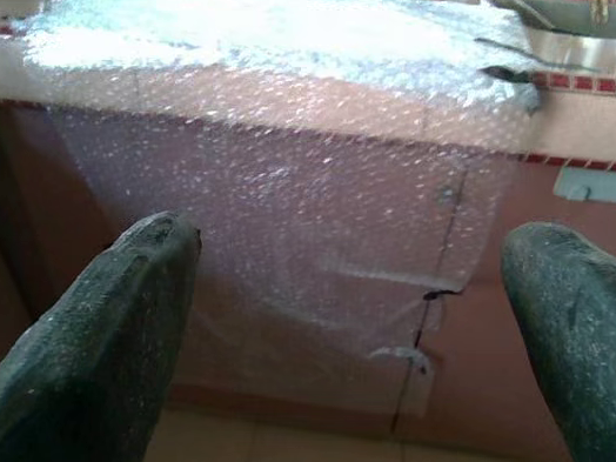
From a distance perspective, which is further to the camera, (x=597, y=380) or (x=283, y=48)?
(x=283, y=48)

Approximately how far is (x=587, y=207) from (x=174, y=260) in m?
0.563

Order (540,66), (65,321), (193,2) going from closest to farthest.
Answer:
(65,321)
(540,66)
(193,2)

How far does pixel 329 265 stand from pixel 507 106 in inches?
10.82

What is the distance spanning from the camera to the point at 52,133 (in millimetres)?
546

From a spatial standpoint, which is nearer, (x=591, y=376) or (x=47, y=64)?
(x=591, y=376)

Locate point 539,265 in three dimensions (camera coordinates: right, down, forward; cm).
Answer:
(4.2, 0.6, 8.7)

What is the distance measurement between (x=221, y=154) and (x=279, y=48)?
0.130 meters

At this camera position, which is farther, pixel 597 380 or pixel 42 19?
pixel 42 19

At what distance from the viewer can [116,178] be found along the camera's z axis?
1.860 feet

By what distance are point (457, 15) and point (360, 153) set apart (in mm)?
191

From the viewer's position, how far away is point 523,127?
41.8 centimetres

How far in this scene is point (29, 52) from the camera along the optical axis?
45.4cm

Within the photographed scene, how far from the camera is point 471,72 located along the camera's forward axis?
0.396m

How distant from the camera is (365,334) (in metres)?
0.704

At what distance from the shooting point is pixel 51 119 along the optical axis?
0.530 metres

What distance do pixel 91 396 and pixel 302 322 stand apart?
2.118 ft

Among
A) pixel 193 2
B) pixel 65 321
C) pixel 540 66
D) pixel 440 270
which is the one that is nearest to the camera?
pixel 65 321

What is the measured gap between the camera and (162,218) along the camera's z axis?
0.091m

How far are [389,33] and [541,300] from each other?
401mm

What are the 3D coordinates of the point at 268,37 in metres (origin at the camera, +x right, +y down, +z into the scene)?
(-0.037, -0.181, 0.429)

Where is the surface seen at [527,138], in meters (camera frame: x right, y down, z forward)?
(0.201, -0.086, 0.429)

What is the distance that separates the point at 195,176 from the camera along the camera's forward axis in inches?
20.80
